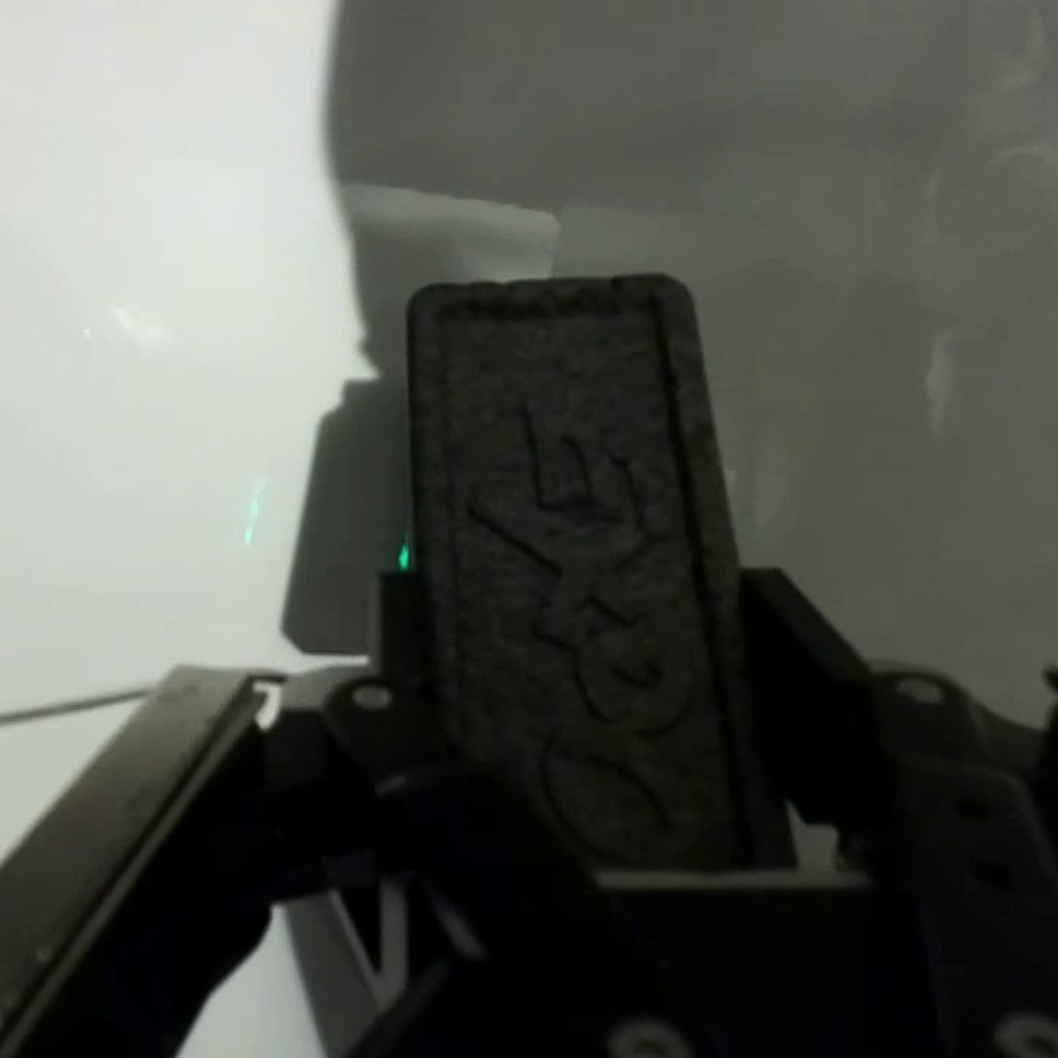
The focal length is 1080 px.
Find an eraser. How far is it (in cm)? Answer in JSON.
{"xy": [566, 501], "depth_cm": 17.0}
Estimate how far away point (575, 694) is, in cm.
16.0
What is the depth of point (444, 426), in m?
0.174
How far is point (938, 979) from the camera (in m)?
0.075
